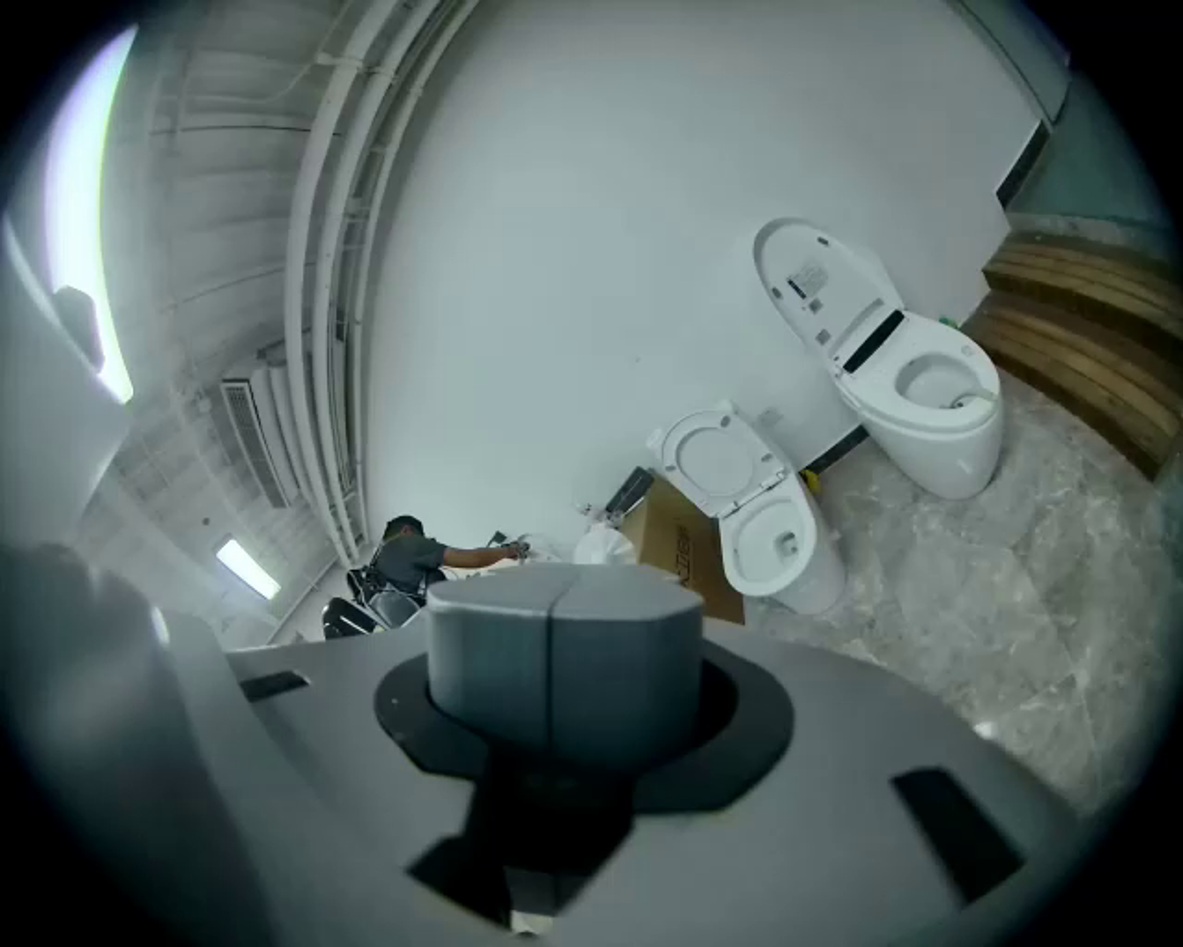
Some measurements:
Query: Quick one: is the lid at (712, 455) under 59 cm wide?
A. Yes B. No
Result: A. Yes
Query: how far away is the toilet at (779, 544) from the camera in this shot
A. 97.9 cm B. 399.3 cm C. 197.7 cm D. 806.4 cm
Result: A. 97.9 cm
